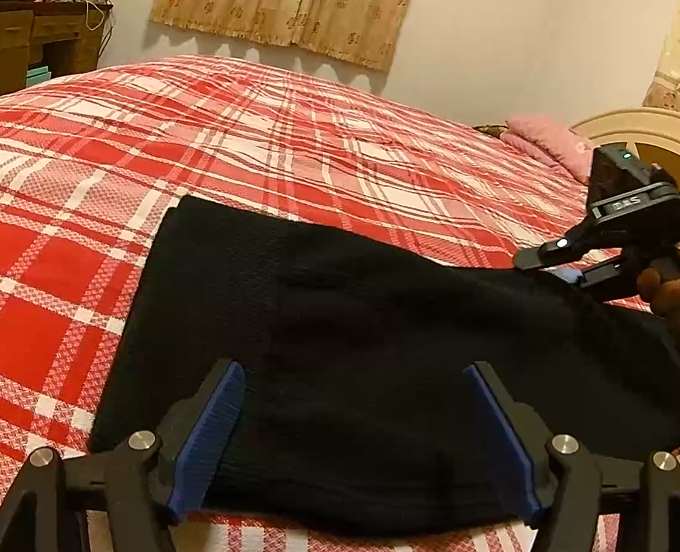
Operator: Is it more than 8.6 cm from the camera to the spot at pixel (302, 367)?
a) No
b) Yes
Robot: b
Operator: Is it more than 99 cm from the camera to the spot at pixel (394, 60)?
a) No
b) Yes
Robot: b
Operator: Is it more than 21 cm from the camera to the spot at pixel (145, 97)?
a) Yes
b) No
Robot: a
